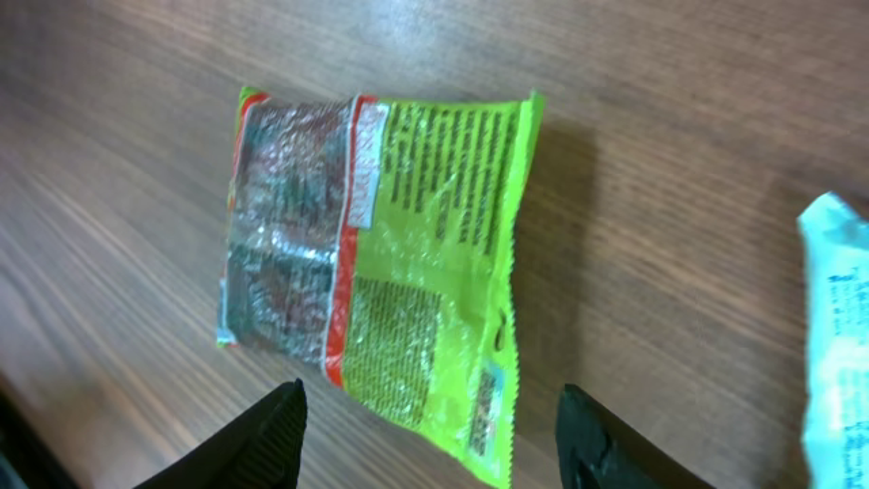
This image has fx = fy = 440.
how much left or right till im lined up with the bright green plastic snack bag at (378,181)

Left: 0.8 inches.

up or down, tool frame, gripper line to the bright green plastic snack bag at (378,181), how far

Up: 0.8 inches.

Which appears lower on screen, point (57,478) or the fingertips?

Point (57,478).

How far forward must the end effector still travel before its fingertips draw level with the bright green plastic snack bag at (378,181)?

3.7 inches.

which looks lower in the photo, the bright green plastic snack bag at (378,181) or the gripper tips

The gripper tips.

